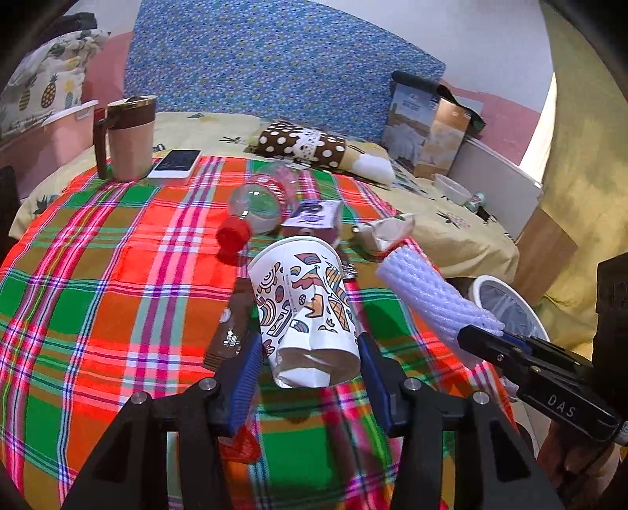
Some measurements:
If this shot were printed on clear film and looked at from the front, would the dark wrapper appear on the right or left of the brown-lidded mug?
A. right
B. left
A.
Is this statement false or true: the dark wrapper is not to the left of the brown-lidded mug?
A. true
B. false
A.
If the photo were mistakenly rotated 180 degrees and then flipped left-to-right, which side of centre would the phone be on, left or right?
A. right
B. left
B.
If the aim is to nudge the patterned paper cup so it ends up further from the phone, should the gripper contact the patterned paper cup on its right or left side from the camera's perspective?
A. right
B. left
B.
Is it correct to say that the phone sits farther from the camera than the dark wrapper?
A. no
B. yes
B.
